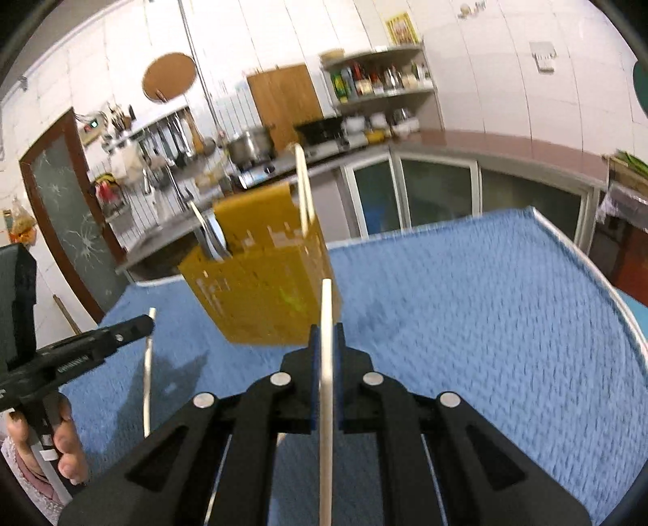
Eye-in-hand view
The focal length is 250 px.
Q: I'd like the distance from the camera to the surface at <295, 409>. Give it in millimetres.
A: approx. 68 mm
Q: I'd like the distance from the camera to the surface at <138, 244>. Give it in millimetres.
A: approx. 1080 mm
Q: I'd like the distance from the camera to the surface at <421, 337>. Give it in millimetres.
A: approx. 240 mm
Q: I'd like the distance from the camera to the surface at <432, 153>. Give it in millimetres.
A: approx. 976 mm
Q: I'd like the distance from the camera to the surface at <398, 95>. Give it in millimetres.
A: approx. 1470 mm
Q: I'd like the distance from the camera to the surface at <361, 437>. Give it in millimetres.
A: approx. 171 mm
